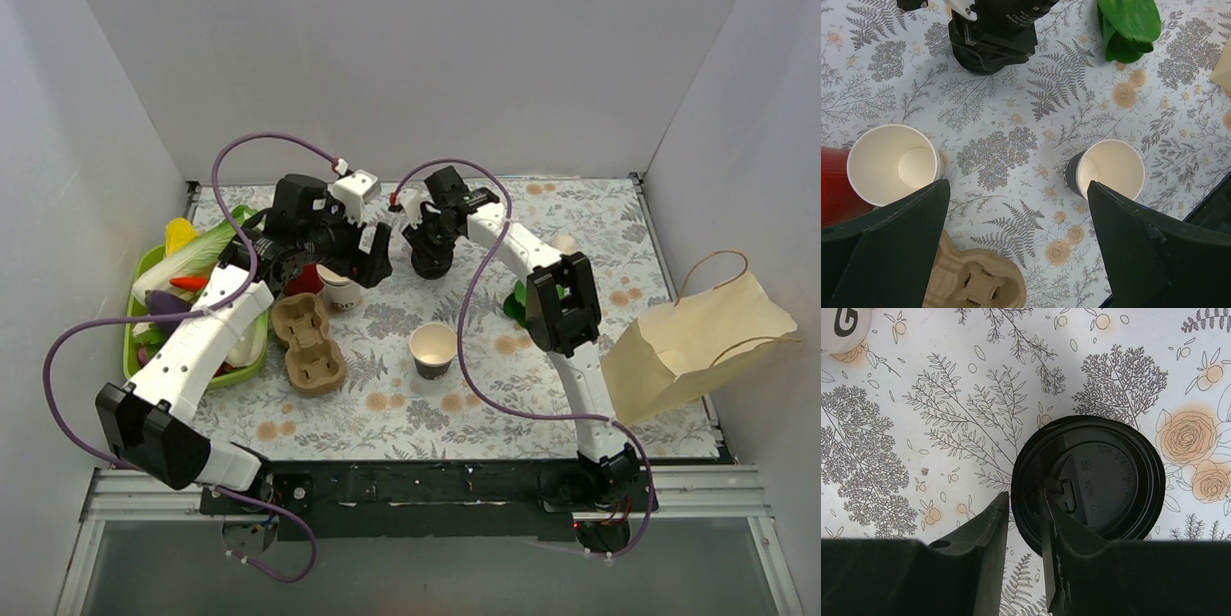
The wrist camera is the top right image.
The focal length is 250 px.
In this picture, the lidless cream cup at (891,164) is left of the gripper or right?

Left, that's it.

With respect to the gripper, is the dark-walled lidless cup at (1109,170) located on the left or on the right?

I'm going with right.

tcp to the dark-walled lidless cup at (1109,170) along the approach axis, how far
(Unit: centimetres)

That'd be 14.6 cm.

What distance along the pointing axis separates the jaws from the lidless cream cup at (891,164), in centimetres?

Roughly 12.5 cm.

